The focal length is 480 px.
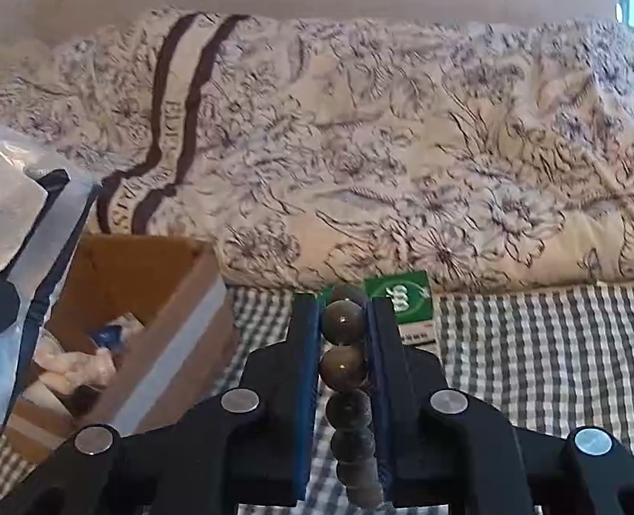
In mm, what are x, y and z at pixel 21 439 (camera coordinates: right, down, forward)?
(-308, 202, 406)

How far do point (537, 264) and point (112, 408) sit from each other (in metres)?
0.51

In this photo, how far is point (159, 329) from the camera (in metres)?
0.43

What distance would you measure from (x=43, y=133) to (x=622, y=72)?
3.813ft

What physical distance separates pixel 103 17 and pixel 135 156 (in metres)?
0.90

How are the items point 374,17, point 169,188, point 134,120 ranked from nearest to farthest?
point 169,188, point 134,120, point 374,17

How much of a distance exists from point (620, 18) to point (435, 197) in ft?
3.13

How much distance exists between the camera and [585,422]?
41.5cm

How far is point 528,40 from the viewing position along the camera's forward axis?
2.503ft

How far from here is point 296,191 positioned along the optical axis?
2.438ft

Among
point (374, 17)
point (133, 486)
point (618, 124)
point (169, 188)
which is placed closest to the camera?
point (133, 486)

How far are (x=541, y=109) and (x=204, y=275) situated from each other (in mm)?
553

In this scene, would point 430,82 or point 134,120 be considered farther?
point 134,120

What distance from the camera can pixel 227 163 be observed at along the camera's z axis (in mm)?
862

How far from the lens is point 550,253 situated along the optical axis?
0.56 meters

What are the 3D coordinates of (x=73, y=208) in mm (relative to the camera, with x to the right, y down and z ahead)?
(-92, -16, 162)

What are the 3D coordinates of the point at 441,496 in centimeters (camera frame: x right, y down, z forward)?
(2.0, 4.0, 7.0)

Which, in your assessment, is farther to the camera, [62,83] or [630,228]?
[62,83]

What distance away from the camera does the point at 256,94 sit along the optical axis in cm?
89.7

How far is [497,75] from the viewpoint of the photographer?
0.73 meters

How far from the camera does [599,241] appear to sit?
52.7 centimetres

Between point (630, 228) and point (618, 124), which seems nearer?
point (630, 228)

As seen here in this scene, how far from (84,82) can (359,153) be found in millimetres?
701
